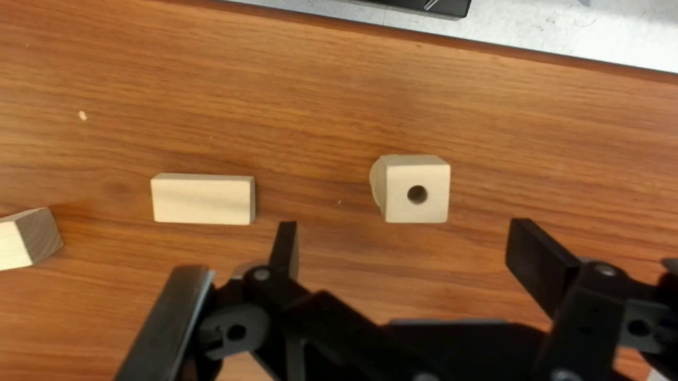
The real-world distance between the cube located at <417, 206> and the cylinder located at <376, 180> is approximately 31 mm.
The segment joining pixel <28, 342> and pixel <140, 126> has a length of 192 mm.
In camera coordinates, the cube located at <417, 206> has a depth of 213 mm.
